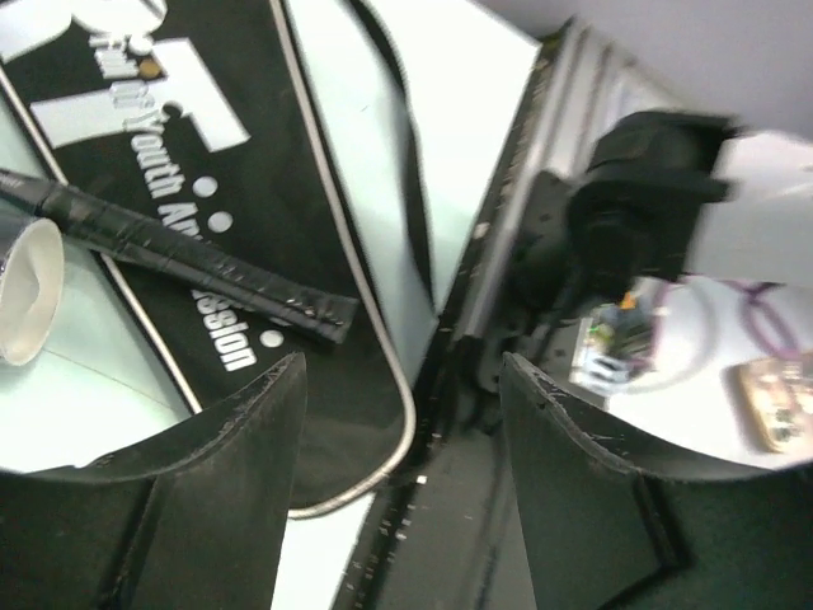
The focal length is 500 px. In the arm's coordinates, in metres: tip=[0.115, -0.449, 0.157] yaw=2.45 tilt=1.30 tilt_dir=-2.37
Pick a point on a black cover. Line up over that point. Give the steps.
Black cover: at (272, 203)
Spot straight below the gripper: (319, 433)
Offset right in the picture: about -0.037 m
Offset up in the picture: about 0.138 m
Picture right, in the arm's axes = (cos(yaw), sin(yaw)) = (cos(2.45), sin(2.45)) = (-0.770, 0.638)
Picture up, in the arm's axes = (-sin(yaw), cos(yaw)) = (-0.638, -0.770)
Move = offset right * picture right + offset up * picture up = -0.037 * (-0.770, 0.638) + 0.138 * (-0.638, -0.770) = (-0.060, -0.130) m
New position = tip + move = (0.115, -0.449) + (-0.060, -0.130) = (0.055, -0.579) m
Length of the move = sqrt((-0.060)^2 + (-0.130)^2) = 0.143 m
Lined up to begin with (within 0.02 m)? 0.143 >= 0.02, so no
